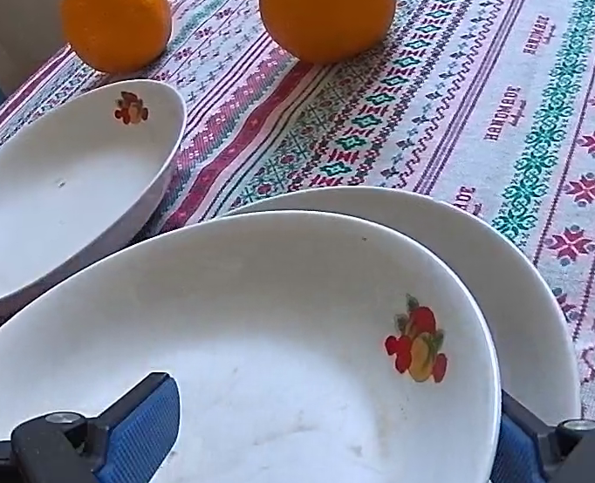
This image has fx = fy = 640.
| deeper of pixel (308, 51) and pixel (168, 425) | pixel (308, 51) |
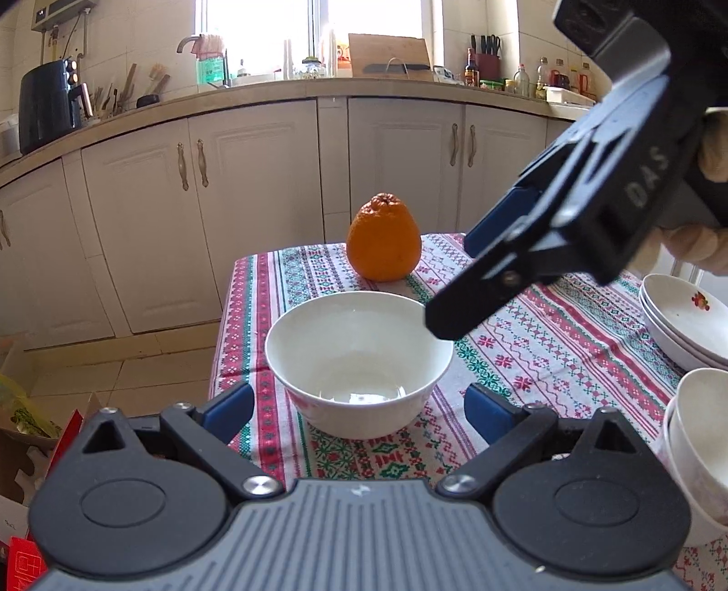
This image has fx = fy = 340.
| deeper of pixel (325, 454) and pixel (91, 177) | pixel (91, 177) |
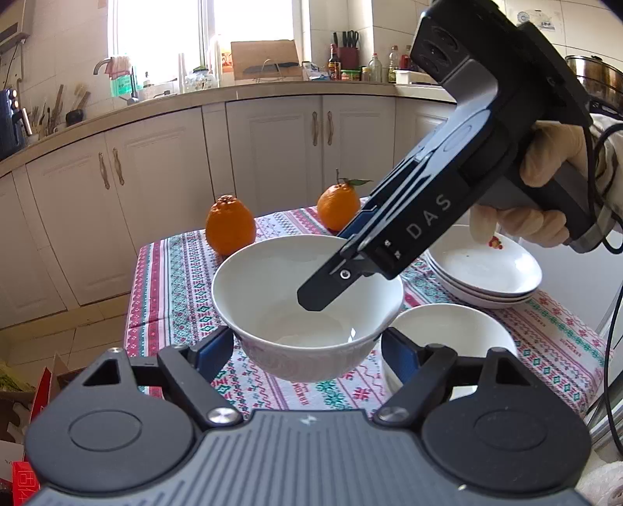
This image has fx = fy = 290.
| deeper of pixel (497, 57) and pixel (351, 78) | pixel (351, 78) |
